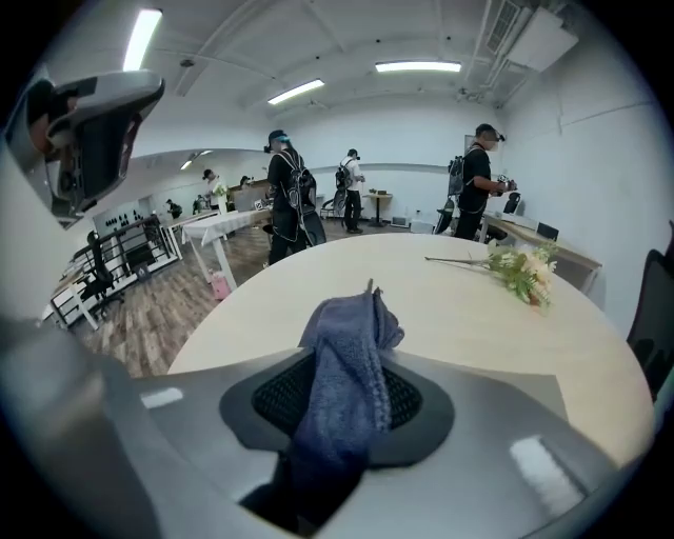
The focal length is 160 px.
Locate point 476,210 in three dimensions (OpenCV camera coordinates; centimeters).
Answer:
(138.4, -58.8, 122.8)

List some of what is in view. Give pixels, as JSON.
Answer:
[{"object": "blue cloth", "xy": [343, 357]}]

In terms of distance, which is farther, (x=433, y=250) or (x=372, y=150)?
(x=372, y=150)

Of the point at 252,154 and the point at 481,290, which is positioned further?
the point at 252,154

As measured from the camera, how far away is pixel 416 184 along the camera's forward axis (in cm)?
332.5

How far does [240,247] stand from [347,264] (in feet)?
10.171

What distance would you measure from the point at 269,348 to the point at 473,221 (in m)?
1.940

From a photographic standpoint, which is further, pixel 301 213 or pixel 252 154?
pixel 252 154

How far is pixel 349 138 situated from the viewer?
3346 mm

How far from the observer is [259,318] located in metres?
0.234

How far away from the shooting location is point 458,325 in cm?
19.7

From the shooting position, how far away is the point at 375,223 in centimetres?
392.9

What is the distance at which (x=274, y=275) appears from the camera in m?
0.353

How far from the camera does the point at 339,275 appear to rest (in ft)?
1.123

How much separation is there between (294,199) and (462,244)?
137.8 centimetres

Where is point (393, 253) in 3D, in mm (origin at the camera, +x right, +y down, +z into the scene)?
(160, -45, 439)

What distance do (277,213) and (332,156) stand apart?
3.358 meters

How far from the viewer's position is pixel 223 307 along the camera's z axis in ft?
0.832
